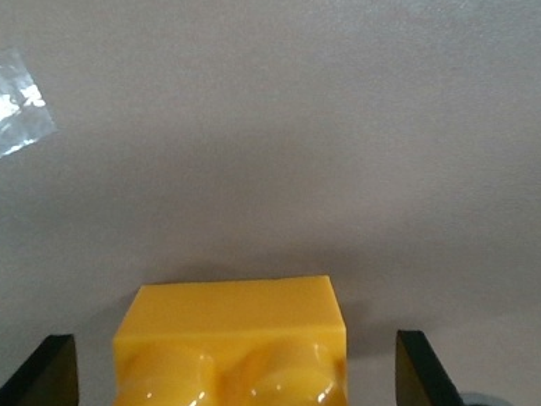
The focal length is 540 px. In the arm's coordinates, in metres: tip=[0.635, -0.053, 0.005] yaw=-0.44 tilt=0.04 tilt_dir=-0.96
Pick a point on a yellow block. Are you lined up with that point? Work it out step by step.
Yellow block: pixel (217, 359)
Spot straight below the gripper: (238, 343)
Error right in the picture ≈ -0.005 m
Error up in the picture ≈ 0.006 m, ignoring height (the point only appears below the landing spot because of the viewpoint)
Picture right, in the arm's axes = (cos(yaw), sin(yaw)) = (cos(-0.44), sin(-0.44)) = (0.905, -0.426)
Picture up, in the arm's axes = (-sin(yaw), cos(yaw)) = (0.426, 0.905)
Move = error right * picture right + error up * picture up = -0.005 * (0.905, -0.426) + 0.006 * (0.426, 0.905) = (-0.002, 0.008) m
Target = tip + move = (0.635, -0.053) + (-0.002, 0.008) = (0.633, -0.045) m
Distance to move = sqrt((-0.002)^2 + 0.008^2) = 0.008 m
Lined up (within 0.02 m)? 0.008 < 0.02, so yes
